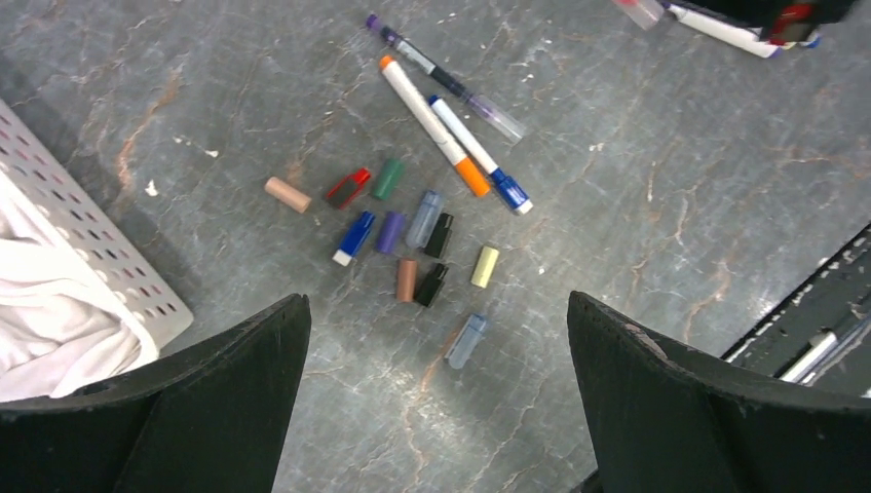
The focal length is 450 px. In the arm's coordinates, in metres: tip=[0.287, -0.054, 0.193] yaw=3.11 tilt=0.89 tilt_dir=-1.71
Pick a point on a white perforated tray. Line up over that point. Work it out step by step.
White perforated tray: at (92, 236)
Going straight down, the gripper lands at: (408, 273)
Gap right in the picture ≈ -0.189 m
Gap up in the picture ≈ 0.026 m
Picture right, in the arm's axes = (cos(yaw), sin(yaw)) = (cos(3.11), sin(3.11)) = (-1.000, 0.032)
Picture up, in the arm's axes = (-sin(yaw), cos(yaw)) = (-0.032, -1.000)
Move = gap right * picture right + gap up * picture up = -0.189 * (-1.000, 0.032) + 0.026 * (-0.032, -1.000) = (0.188, -0.032) m
New position = tip + move = (0.287, -0.054) + (0.188, -0.032) = (0.475, -0.086) m
Distance to move = sqrt(0.188^2 + (-0.032)^2) = 0.191 m
Lined up before the move (within 0.02 m)? 0.191 >= 0.02, so no
